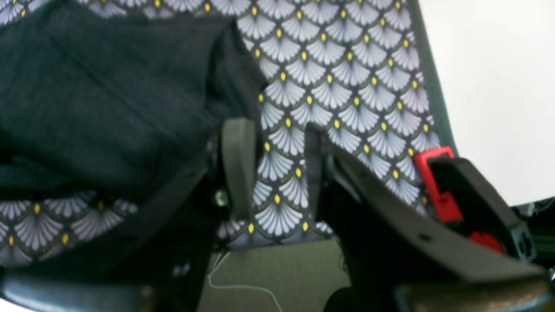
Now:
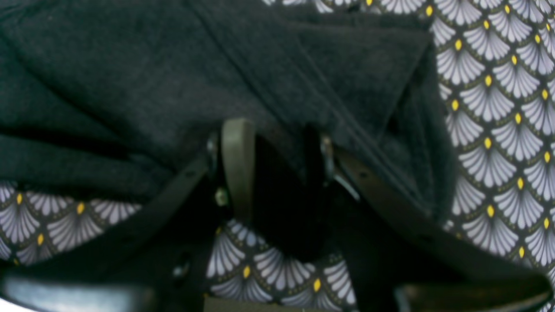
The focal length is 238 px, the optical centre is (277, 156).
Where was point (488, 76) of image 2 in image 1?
[303, 52]
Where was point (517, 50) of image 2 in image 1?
[326, 29]
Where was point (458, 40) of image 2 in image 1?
[278, 30]
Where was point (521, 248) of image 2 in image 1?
hidden
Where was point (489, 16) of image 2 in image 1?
[302, 8]
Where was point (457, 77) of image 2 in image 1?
[281, 57]
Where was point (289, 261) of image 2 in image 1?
hidden
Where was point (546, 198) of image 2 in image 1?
[359, 133]
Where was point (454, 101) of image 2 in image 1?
[282, 75]
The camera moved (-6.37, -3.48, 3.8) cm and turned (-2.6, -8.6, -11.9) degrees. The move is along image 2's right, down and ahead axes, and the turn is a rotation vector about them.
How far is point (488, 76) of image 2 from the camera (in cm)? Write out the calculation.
In image 1: (303, 52)
Lens distortion: small
With the camera's turn undone = (303, 52) rotated by (2.6, 8.6, 11.9) degrees = (364, 47)
Shift in x = 364 - 488 = -124 px
Pixels from centre = 364 - 277 = 87 px
Depth = (focal length · move right - pixels from centre · move ahead) / shift = (238 · (-6.37) - 87 · 3.8) / (-124) = (-1516.06 - 330.6) / (-124) = -1846.66 / (-124) = 14.9 cm
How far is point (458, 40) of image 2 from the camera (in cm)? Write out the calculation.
In image 1: (278, 30)
Lens distortion: small
With the camera's turn undone = (278, 30) rotated by (2.6, 8.6, 11.9) degrees = (343, 20)
Shift in x = 343 - 458 = -115 px
Pixels from centre = 343 - 277 = 66 px
Depth = (focal length · move right - pixels from centre · move ahead) / shift = (238 · (-6.37) - 66 · 3.8) / (-115) = (-1516.06 - 250.8) / (-115) = -1766.86 / (-115) = 15.4 cm
